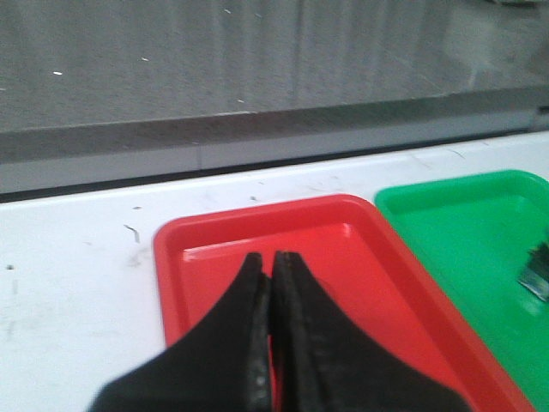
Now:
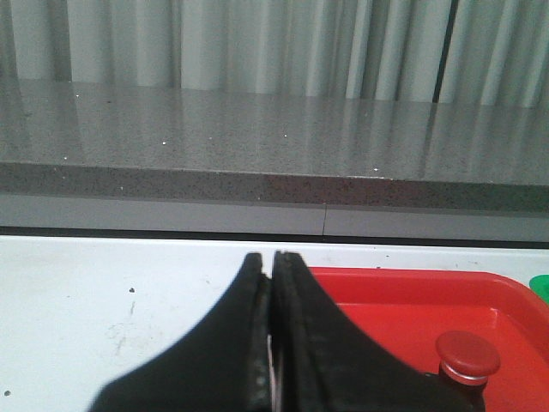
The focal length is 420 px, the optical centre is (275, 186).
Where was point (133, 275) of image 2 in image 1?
[8, 250]
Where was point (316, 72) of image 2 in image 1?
out of view
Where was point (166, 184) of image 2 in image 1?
[18, 148]
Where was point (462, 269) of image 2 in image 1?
[322, 184]
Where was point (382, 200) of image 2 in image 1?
[249, 132]
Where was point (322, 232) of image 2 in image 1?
[198, 167]
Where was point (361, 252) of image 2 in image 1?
[236, 182]
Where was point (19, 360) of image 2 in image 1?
out of view
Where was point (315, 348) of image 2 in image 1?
on the gripper
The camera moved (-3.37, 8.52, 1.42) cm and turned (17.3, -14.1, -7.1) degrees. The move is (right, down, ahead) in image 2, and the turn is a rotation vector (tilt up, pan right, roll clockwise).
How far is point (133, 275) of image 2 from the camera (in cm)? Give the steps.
Same point in image 1: (8, 250)
Lens distortion: small
Without the rotation = (8, 250) rotated by (-17.3, 14.1, 7.1) degrees = (108, 346)
Disparity in y = 346 − 275 = 71 px
Pixels from centre = 346 − 186 = 160 px
Depth = (focal length × move down − pixels from centre × move ahead) ÷ disparity = (420 × 8.52 − 160 × 1.42) ÷ 71 = (3578.4 − 227.2) ÷ 71 = 3351.2 ÷ 71 = 47.2 cm
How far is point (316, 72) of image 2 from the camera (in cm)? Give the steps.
Same point in image 1: out of view, so can't triangulate
Depth by eye ≈ 109.4 cm
